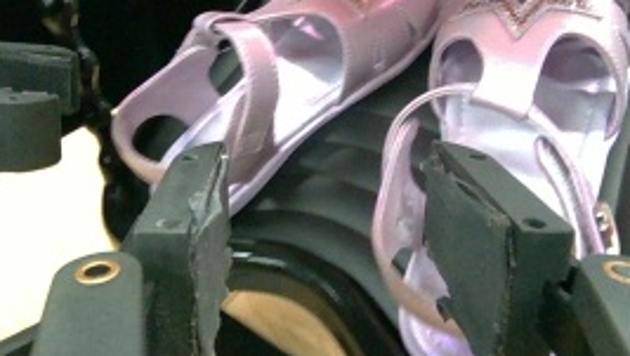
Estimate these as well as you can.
Query: So how far away from us is the spot at (178, 194) in this picture, in mm?
Result: roughly 81 mm
Query: Out of the spot at (378, 324) and the spot at (163, 123), which is closer in?
Result: the spot at (378, 324)
Query: Would you say the spot at (558, 62) sits under 400 mm away from the camera? Reply YES or NO.
Result: YES
Query: The spot at (116, 175) and the spot at (163, 123): distance, in mm?
Result: roughly 39 mm
Query: Estimate the distance from the camera to the spot at (189, 104). (in mm)
Result: roughly 250 mm
Query: Could you estimate how far the spot at (251, 187) is from the camera, in mm?
Result: roughly 229 mm
